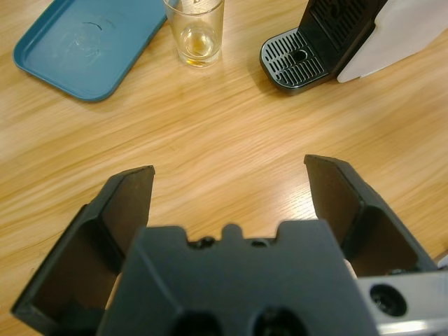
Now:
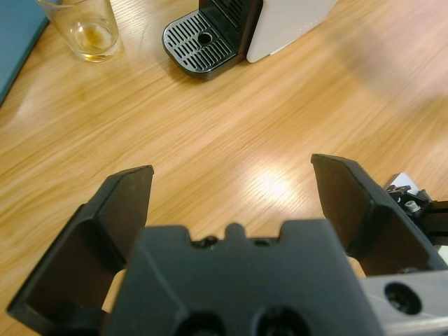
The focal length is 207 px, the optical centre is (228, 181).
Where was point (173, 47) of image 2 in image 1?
[269, 61]
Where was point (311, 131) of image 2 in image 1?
[392, 161]
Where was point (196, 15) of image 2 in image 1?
[295, 32]
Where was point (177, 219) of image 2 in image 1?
[241, 221]
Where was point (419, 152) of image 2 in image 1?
out of view
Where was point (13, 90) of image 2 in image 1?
[125, 81]
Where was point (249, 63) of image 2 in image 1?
[338, 83]
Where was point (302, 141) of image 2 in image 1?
[381, 170]
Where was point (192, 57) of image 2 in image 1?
[285, 72]
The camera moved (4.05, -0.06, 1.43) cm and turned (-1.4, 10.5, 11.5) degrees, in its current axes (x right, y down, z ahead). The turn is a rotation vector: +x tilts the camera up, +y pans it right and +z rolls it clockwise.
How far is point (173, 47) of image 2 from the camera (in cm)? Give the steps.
Same point in image 1: (269, 61)
Lens distortion: small
With the camera's turn undone = (269, 61) rotated by (1.4, -10.5, -11.5) degrees = (206, 53)
Shift in x = 206 - 173 = 33 px
Pixels from centre = 206 - 228 = -22 px
Depth = (focal length * move right - pixels from centre * move ahead) / shift = (207 * 4.05 - (-22) * 1.43) / 33 = (838.35 - (-31.46)) / 33 = 869.81 / 33 = 26.4 cm
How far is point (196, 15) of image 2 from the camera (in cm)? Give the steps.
Same point in image 1: (295, 32)
Lens distortion: small
With the camera's turn undone = (295, 32) rotated by (1.4, -10.5, -11.5) degrees = (225, 22)
Shift in x = 225 - 196 = 29 px
Pixels from centre = 225 - 228 = -3 px
Depth = (focal length * move right - pixels from centre * move ahead) / shift = (207 * 4.05 - (-3) * 1.43) / 29 = (838.35 - (-4.29)) / 29 = 842.64 / 29 = 29.1 cm
